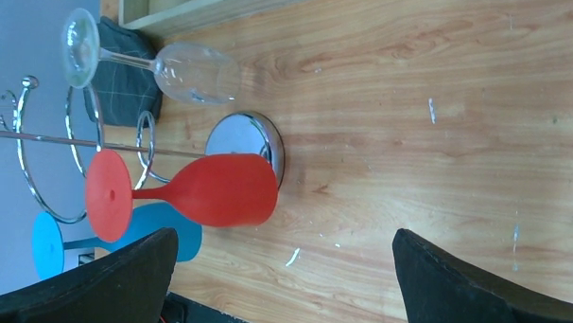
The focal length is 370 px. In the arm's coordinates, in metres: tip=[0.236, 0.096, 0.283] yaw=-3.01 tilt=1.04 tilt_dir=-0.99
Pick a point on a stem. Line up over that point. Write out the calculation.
Stem: at (108, 55)
Spot straight below the gripper: (452, 214)
Offset right in the image ≈ -0.253 m
Offset up in the image ≈ 0.148 m
Image right, in the arm's axes = (cos(yaw), sin(yaw)) = (cos(-3.01), sin(-3.01)) = (-0.991, -0.131)
Image up, in the arm's axes = (-sin(yaw), cos(yaw)) = (0.131, -0.991)
Move = offset right × image right + offset up × image up = -0.253 × (-0.991, -0.131) + 0.148 × (0.131, -0.991) = (0.270, -0.114) m
Target = tip + move = (0.236, 0.096) + (0.270, -0.114) = (0.506, -0.018) m
Distance to move = √(0.270² + (-0.114)²) = 0.293 m
Lined up to begin with (within 0.02 m)? 0.293 ≥ 0.02, so no
